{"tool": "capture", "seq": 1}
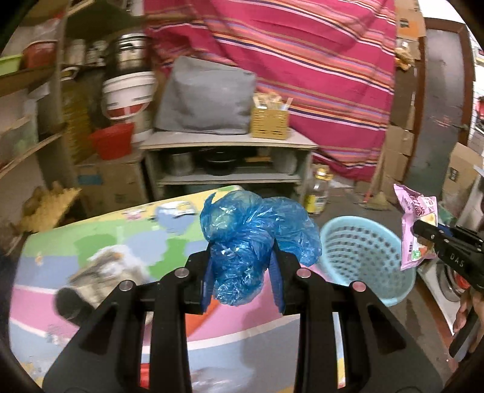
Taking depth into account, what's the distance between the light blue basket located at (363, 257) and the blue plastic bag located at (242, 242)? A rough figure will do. ~19 inches
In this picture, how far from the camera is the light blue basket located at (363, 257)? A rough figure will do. ~16 inches
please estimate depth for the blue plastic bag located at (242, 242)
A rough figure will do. ~4 inches
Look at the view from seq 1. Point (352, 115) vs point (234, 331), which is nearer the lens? point (234, 331)
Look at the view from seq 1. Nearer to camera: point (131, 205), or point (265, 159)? point (131, 205)
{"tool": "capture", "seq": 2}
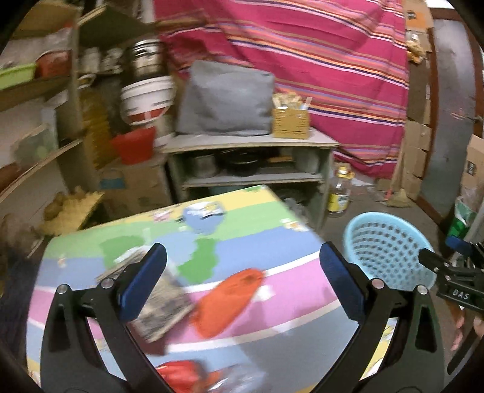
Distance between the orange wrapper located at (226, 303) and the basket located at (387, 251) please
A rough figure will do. ~17 inches
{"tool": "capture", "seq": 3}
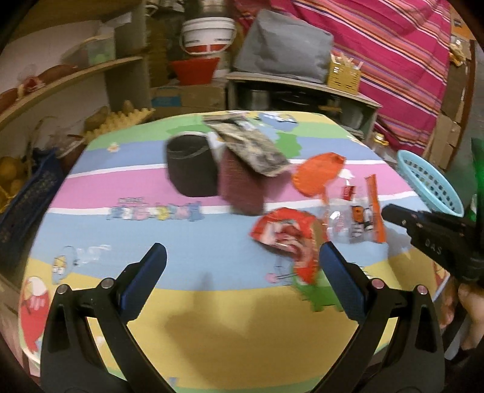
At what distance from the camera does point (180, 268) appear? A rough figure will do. ~7 inches
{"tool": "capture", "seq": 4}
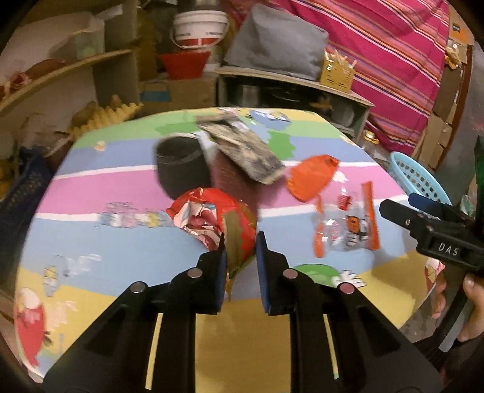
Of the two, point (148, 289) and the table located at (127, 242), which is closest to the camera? point (148, 289)
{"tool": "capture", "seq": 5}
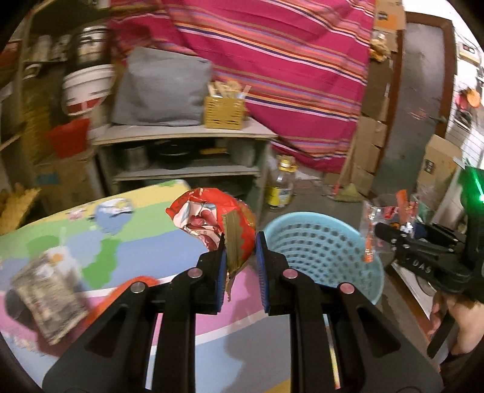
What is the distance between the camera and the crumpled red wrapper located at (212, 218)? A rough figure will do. ~5 inches
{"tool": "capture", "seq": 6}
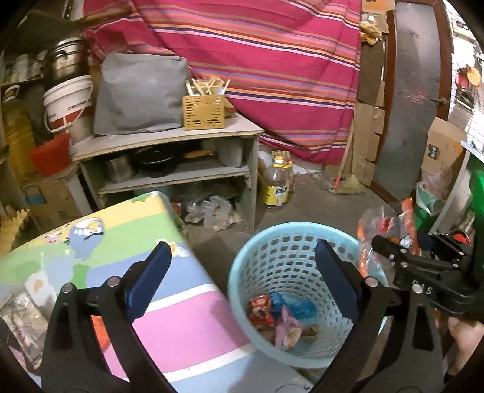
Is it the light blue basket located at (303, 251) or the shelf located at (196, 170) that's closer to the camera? the light blue basket
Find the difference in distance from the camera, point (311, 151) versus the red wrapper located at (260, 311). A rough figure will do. ~37 inches
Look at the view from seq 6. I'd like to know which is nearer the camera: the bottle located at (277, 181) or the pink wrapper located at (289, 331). the pink wrapper
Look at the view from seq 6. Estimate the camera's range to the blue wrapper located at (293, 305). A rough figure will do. ~15 inches
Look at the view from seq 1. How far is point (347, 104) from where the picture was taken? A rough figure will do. ~40 inches
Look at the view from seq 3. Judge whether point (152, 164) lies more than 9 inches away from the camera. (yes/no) yes
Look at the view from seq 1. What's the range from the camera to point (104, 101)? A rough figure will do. ~28 inches
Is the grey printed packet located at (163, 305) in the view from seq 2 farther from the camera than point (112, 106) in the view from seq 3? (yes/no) no
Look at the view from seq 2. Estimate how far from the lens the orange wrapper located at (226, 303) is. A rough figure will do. ~10 inches
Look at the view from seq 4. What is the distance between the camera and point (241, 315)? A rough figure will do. ~6 inches
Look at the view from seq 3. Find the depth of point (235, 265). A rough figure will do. ~7 inches
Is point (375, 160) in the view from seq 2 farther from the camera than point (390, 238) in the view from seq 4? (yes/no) yes
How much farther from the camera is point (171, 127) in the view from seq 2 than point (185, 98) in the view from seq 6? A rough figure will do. 13 inches
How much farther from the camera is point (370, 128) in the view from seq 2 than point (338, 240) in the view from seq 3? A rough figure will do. 34 inches
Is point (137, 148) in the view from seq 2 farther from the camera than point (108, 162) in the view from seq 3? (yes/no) yes
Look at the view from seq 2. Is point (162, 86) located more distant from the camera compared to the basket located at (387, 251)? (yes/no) yes
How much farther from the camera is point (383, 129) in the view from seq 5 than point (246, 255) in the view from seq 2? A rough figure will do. 34 inches
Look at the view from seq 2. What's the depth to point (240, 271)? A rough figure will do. ~11 inches
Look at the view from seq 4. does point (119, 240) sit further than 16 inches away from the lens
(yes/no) no
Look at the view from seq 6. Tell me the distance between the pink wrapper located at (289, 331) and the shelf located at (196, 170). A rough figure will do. ~27 inches
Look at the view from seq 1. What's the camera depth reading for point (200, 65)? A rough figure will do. ~27 inches
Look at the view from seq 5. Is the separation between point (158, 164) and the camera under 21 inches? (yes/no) no
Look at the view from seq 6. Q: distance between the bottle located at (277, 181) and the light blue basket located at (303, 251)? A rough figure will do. ~29 inches
